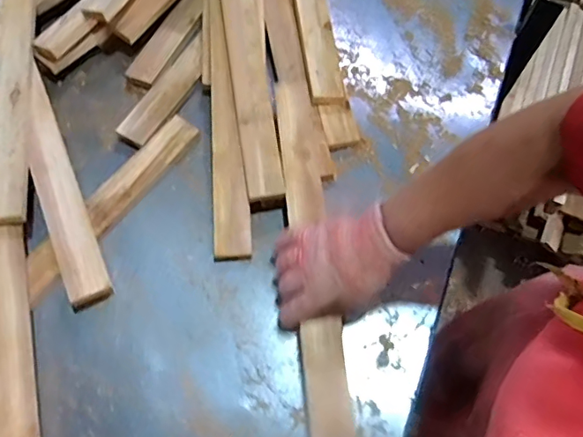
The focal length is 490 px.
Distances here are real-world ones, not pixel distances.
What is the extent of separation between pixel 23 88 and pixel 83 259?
28.5 cm

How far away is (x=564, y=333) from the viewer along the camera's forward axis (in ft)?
0.90

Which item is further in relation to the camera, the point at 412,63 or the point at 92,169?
the point at 412,63

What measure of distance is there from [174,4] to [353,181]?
448 millimetres

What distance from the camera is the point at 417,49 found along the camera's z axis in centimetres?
83.4

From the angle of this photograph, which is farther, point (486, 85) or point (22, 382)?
point (486, 85)

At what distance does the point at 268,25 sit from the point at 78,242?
47.1 centimetres

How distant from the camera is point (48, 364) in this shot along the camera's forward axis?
2.005ft

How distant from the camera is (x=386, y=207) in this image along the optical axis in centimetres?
51.5

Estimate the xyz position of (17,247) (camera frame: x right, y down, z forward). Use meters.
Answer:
(-0.355, 0.036, 0.644)

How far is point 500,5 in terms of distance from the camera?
85.7 cm

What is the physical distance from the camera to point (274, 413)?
596 millimetres

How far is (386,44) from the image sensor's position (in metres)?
0.83

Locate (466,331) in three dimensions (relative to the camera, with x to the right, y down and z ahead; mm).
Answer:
(245, 157, 700)

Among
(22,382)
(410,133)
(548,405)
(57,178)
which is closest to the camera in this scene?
(548,405)

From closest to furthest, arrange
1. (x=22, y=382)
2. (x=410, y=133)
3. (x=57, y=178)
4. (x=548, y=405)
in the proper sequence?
(x=548, y=405) → (x=22, y=382) → (x=57, y=178) → (x=410, y=133)

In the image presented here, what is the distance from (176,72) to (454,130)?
0.45 meters

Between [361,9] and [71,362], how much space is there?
2.376 ft

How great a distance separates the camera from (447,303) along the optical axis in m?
1.43

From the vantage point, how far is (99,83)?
807mm

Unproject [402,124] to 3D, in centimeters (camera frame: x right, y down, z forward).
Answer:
(17.3, -14.7, 75.6)

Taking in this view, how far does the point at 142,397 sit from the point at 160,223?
0.738 ft

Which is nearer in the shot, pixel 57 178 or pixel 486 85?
pixel 57 178
